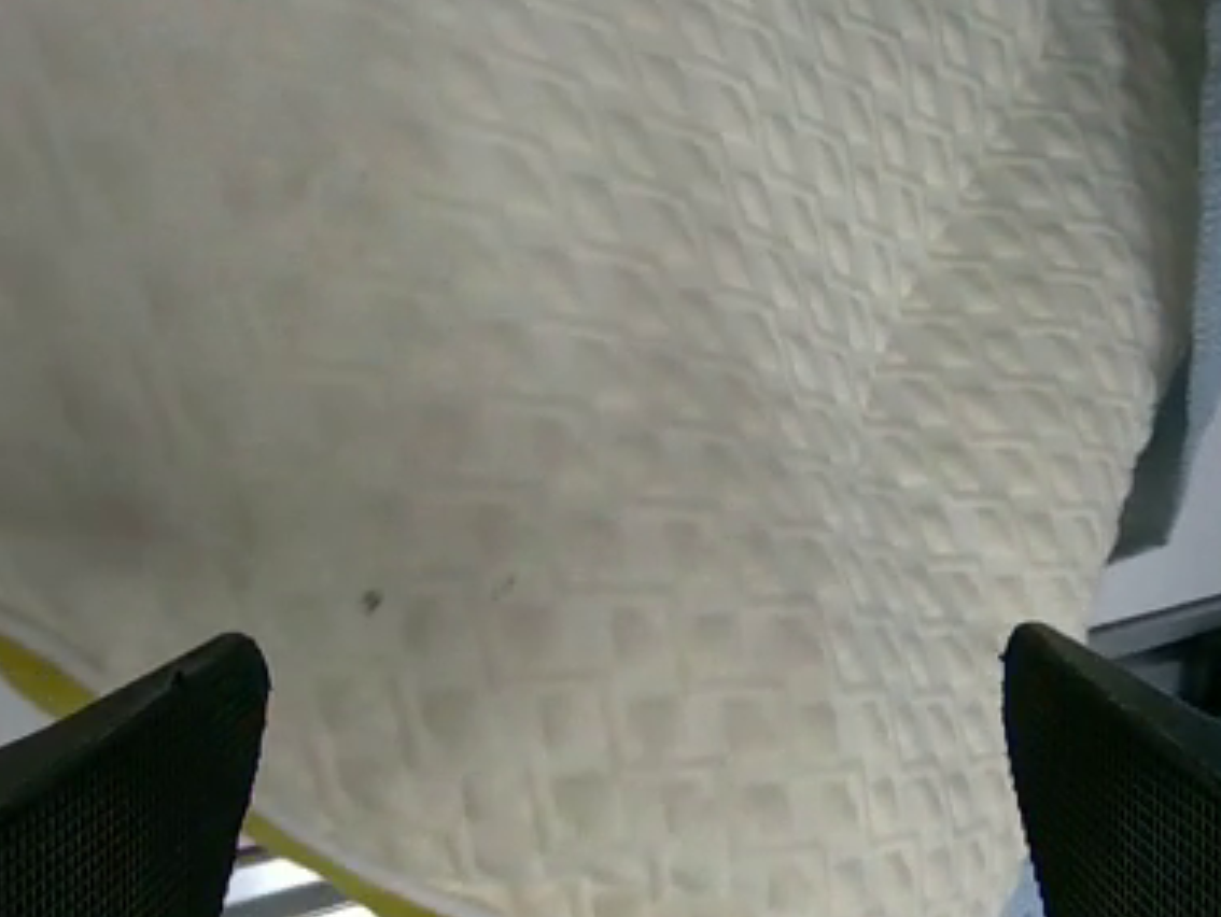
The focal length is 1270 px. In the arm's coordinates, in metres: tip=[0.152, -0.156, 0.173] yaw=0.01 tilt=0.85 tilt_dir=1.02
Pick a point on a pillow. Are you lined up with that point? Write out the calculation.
Pillow: at (528, 221)
Spot straight below the gripper: (476, 583)
Offset right in the image: about 0.014 m
Offset up in the image: about 0.052 m
Image right, in the arm's axes = (cos(yaw), sin(yaw)) = (cos(0.01), sin(0.01)) = (1.000, 0.010)
Image up, in the arm's axes = (-sin(yaw), cos(yaw)) = (-0.010, 1.000)
Move = offset right * image right + offset up * image up = 0.014 * (1.000, 0.010) + 0.052 * (-0.010, 1.000) = (0.013, 0.052) m
New position = tip + move = (0.152, -0.156) + (0.013, 0.052) = (0.165, -0.104) m
Distance to move = sqrt(0.013^2 + 0.052^2) = 0.054 m
Lined up (within 0.02 m)? 0.054 >= 0.02, so no
